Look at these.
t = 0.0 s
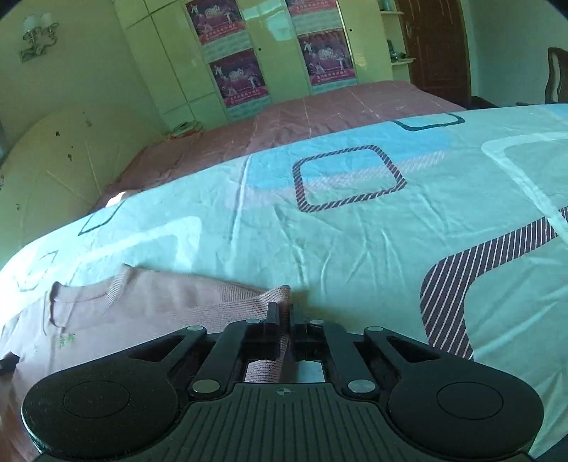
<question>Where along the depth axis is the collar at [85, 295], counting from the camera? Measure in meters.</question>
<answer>0.24 meters</answer>
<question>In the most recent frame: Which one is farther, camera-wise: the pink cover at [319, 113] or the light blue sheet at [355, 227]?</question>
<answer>the pink cover</answer>
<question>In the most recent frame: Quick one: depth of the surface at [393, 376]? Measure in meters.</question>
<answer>0.06 meters</answer>
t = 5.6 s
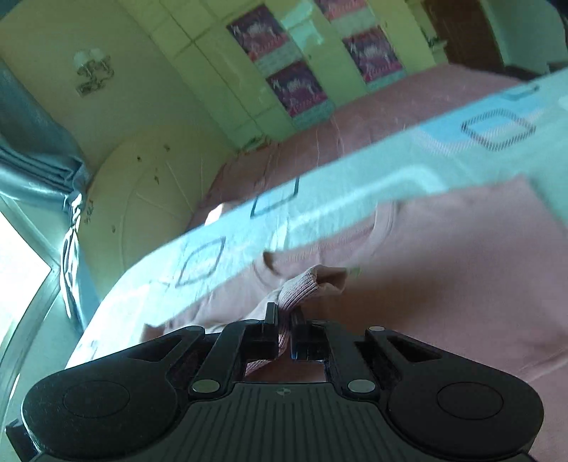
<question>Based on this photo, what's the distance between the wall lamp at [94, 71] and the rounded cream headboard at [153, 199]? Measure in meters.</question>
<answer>0.89 meters</answer>
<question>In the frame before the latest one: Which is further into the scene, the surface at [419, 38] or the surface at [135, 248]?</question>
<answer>the surface at [419, 38]</answer>
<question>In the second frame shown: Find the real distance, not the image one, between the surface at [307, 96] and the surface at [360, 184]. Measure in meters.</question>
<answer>2.05 meters</answer>
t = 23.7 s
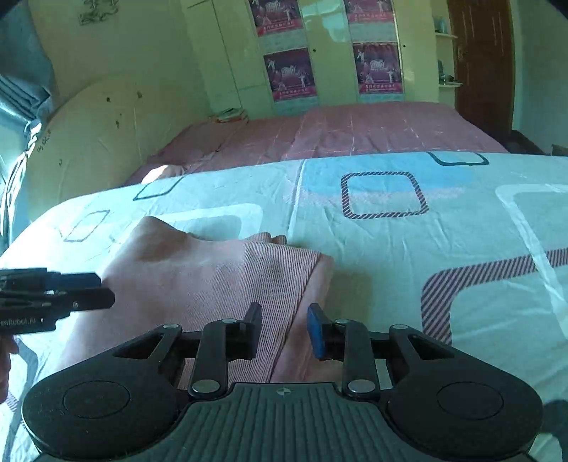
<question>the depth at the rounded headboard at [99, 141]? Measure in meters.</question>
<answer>1.05 meters</answer>
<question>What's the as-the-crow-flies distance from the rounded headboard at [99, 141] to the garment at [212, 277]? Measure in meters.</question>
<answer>1.34 meters</answer>
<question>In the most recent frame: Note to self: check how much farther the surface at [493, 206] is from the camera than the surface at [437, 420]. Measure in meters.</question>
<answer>0.21 meters</answer>
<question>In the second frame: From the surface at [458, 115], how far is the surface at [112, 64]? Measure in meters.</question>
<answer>1.95 meters</answer>
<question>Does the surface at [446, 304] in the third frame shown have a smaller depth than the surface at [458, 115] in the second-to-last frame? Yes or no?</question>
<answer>yes</answer>
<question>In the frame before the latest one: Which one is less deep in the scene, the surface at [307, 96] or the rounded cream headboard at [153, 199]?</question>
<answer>the rounded cream headboard at [153, 199]</answer>
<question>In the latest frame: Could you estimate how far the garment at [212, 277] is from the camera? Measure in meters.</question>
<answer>0.23 meters</answer>
